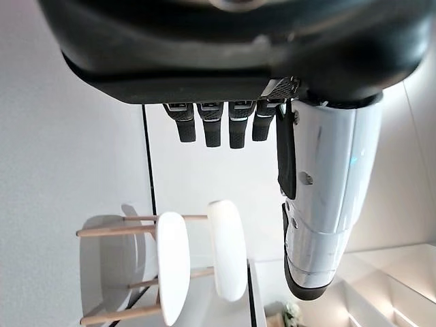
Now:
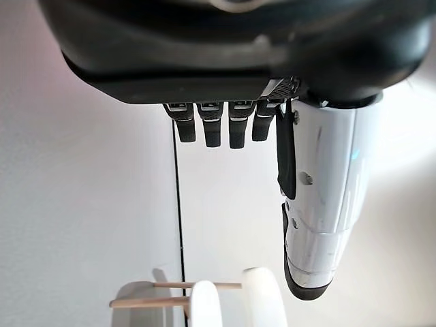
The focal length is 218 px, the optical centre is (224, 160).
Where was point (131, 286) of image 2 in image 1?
[99, 219]
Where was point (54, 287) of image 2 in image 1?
[9, 216]
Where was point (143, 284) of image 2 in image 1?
[112, 217]
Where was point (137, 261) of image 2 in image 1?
[103, 196]
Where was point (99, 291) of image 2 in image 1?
[62, 221]
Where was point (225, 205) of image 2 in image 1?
[195, 146]
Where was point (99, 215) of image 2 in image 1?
[54, 148]
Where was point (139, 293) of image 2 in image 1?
[108, 224]
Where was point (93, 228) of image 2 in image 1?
[48, 161]
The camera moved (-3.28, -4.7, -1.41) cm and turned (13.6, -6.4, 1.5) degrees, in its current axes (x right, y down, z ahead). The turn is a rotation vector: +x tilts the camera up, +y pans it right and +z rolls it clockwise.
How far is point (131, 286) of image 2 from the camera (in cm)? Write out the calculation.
Same point in image 1: (99, 219)
Lens distortion: small
Corrected for the turn = (99, 219) rotated by (-13.6, 6.4, -1.5) degrees = (122, 277)
Disparity in x = 122 - 131 = -9 px, too small to triangulate
Estimated depth ≈ 91.9 cm
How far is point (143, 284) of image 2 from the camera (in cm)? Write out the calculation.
Same point in image 1: (112, 217)
Lens distortion: small
Corrected for the turn = (112, 217) rotated by (-13.6, 6.4, -1.5) degrees = (135, 275)
Disparity in y = 275 - 284 = -9 px, too small to triangulate
Estimated depth ≈ 100.5 cm
